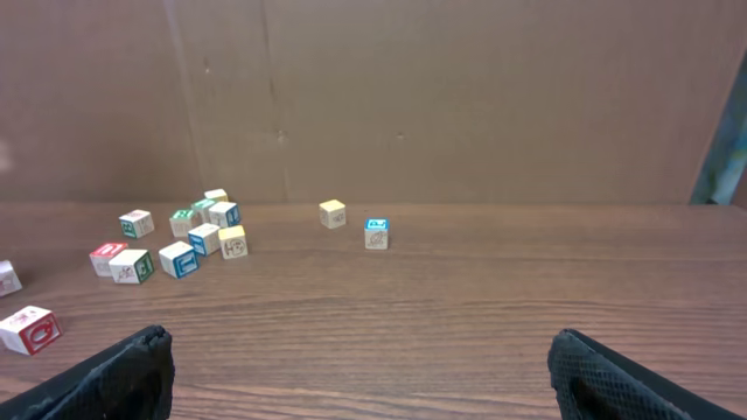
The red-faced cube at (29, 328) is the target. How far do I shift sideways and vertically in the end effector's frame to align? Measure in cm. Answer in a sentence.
The gripper should go 31.1 centimetres to the left and 17.0 centimetres down.
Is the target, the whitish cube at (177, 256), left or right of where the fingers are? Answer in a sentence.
The answer is left.
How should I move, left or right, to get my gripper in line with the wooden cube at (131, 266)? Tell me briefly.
Should be left.
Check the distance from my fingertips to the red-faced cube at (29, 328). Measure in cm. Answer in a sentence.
It measures 40.3 centimetres.
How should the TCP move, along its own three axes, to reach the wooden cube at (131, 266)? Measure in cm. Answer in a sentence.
The fingertips will meet the wooden cube at (131, 266) after a gripper-frame move of 27.9 centimetres to the left, 17.1 centimetres down and 29.4 centimetres forward.
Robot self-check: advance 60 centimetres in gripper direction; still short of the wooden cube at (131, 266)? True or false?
False.
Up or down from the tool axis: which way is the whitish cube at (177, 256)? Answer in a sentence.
For pointing at the whitish cube at (177, 256), the required vertical shift in the end effector's frame is down.
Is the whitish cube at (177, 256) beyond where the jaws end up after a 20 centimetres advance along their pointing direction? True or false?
True.
